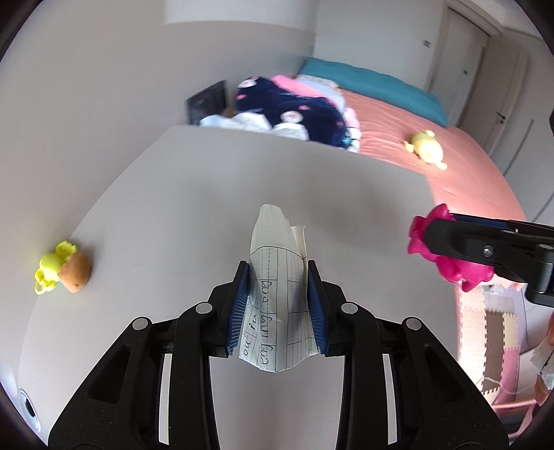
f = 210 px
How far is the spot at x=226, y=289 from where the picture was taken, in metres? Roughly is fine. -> about 0.09 m
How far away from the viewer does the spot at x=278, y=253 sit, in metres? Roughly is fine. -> about 0.09 m
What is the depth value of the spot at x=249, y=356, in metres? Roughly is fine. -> about 0.08 m
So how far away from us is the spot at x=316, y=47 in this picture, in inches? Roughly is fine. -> about 76 in
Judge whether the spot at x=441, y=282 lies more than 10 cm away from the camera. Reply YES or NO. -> YES
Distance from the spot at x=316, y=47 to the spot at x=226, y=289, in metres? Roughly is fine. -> about 2.85 m
